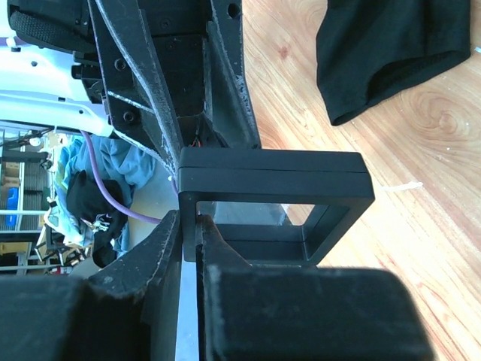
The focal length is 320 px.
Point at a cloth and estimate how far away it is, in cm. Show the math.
Pixel: (390, 41)
Edges: (318, 62), (460, 62)
Size in the image = 460 - 318 = 142 px
Physical size ≈ 11.5 cm
Depth = focal length · physical size / size in the image = 320 · 11.5 / 142 = 25.9 cm
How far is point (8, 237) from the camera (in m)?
3.947
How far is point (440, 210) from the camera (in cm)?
23.2
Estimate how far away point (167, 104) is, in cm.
14.5
